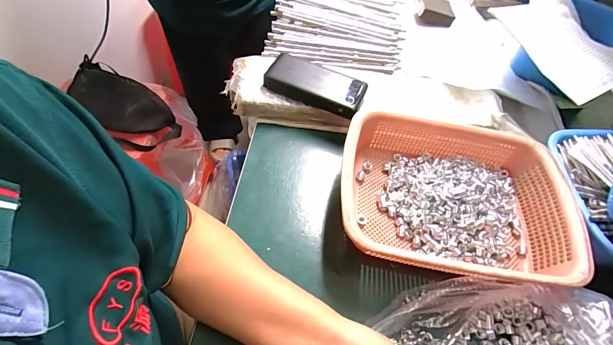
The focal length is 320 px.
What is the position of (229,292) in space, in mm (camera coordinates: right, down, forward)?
(-74, 115, 308)

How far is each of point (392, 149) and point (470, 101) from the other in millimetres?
176

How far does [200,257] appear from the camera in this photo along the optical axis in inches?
12.69

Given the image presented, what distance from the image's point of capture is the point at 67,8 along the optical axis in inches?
30.15

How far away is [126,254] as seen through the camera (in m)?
0.211

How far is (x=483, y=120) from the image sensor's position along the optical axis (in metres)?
0.532

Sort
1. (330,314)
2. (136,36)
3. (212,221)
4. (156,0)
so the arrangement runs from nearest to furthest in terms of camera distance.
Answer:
(330,314)
(212,221)
(156,0)
(136,36)

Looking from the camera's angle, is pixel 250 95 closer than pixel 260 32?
Yes

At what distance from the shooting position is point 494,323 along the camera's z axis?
1.239 ft

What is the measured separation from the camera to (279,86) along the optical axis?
49.3 centimetres

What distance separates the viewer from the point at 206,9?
29.27 inches

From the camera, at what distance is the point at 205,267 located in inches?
12.50

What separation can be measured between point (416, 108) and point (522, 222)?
0.795 ft

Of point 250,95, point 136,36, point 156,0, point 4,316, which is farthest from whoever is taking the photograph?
point 136,36

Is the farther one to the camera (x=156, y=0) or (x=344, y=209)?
(x=156, y=0)

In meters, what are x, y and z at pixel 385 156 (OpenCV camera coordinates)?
(0.123, -0.025, 0.495)

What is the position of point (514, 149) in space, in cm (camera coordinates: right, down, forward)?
(30.2, -3.3, 46.5)

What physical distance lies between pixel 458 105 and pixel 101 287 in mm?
557

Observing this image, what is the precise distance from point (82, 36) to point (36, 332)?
909 millimetres

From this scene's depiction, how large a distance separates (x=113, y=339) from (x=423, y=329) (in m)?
0.318

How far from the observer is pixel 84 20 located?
2.560 feet

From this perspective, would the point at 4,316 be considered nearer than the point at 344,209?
Yes

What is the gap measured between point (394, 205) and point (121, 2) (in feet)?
4.297
